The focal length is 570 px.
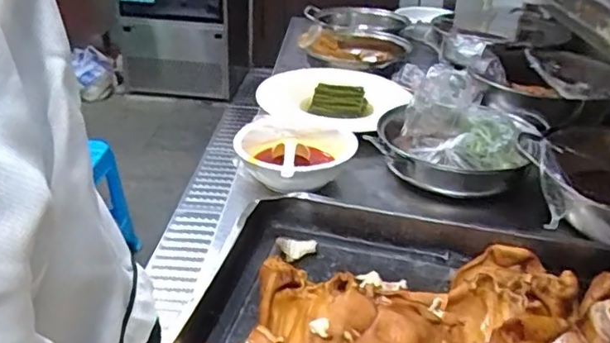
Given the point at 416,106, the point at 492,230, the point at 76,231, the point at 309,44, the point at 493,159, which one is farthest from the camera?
the point at 309,44

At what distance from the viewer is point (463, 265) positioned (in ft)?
2.51

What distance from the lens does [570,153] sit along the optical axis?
3.026ft

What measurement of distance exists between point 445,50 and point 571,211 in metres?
0.81

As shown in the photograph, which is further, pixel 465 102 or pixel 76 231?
pixel 465 102

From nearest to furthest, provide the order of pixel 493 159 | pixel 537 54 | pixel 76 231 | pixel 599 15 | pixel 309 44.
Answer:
pixel 76 231
pixel 599 15
pixel 493 159
pixel 537 54
pixel 309 44

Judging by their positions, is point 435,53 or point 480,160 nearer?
point 480,160

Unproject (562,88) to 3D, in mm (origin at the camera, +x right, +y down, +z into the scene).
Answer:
(544, -175, 1202)

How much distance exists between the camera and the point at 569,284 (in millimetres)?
602

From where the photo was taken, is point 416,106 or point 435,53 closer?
point 416,106

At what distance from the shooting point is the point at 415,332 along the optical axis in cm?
53.7

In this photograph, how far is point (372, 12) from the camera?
201.5 cm

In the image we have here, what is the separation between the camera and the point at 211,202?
2.73 m

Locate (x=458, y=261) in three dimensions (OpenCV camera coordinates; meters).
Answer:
(0.209, 0.122, 0.773)

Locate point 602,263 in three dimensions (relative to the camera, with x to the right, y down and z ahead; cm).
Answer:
(37.0, 11.4, 70.6)

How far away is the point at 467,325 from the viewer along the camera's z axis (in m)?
0.60

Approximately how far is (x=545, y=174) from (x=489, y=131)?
0.19m

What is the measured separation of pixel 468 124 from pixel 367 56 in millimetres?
618

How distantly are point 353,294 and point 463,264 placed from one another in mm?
211

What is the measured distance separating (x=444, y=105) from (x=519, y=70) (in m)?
0.45

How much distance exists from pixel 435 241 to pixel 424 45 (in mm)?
1034

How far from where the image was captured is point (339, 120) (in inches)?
43.30

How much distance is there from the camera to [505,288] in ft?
2.06
